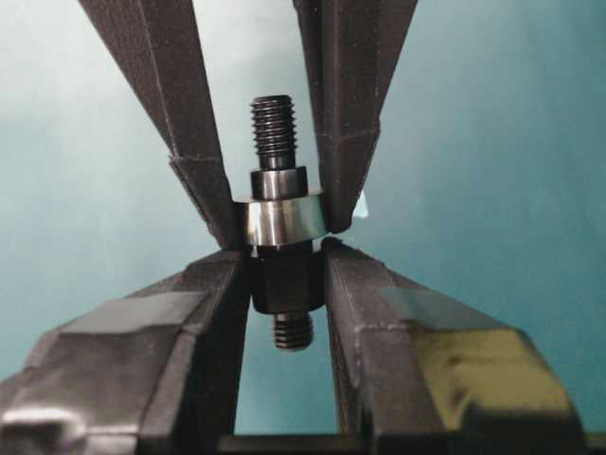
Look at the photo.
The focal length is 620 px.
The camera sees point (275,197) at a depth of 0.143 m.
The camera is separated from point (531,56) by 0.225 m.
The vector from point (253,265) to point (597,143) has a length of 0.139 m.
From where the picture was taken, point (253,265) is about 0.148 m away.
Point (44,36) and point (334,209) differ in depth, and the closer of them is point (334,209).
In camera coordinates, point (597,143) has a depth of 0.215 m.
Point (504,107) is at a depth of 0.223 m.
